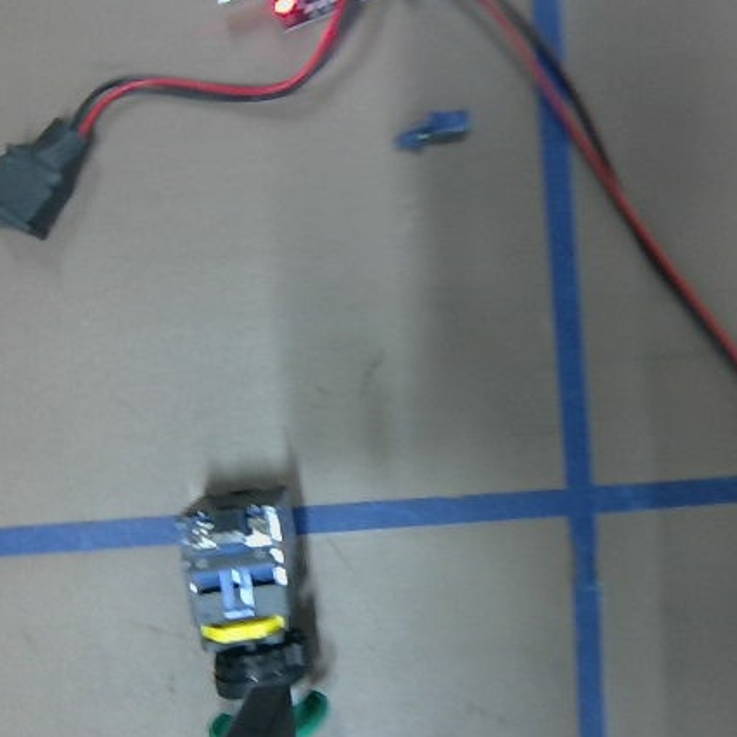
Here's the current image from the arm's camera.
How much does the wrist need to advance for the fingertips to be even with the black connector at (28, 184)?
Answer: That'd be 9.9 centimeters.
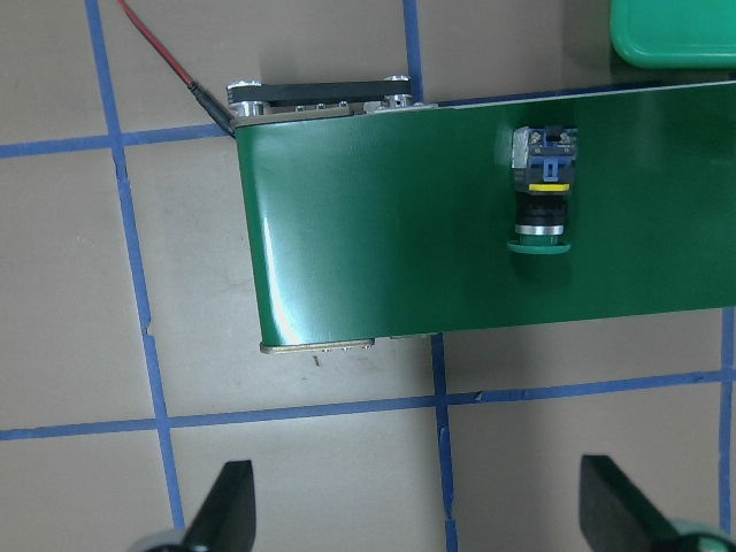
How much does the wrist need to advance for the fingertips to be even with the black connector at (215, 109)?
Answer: That'd be 26.6 centimeters.
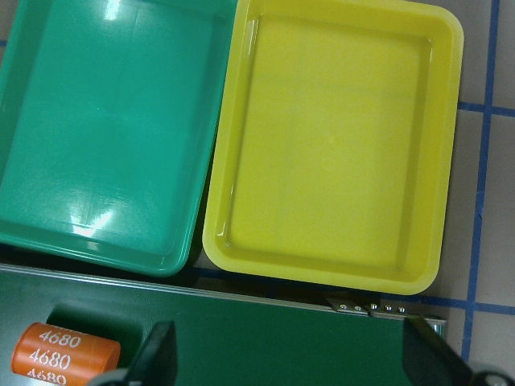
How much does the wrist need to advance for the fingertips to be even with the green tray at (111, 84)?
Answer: That'd be 30.1 centimeters.
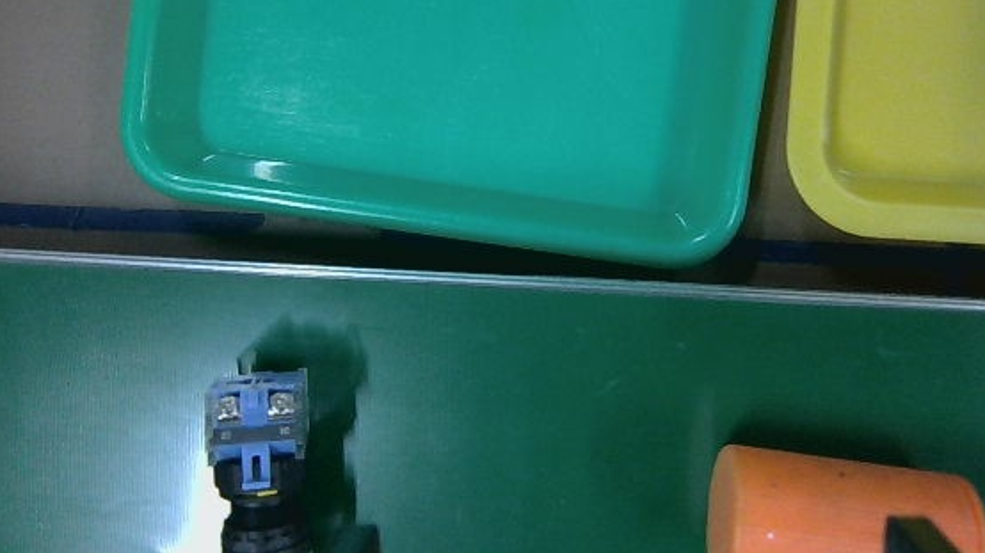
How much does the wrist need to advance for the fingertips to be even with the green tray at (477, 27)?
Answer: That'd be 20.1 centimeters.
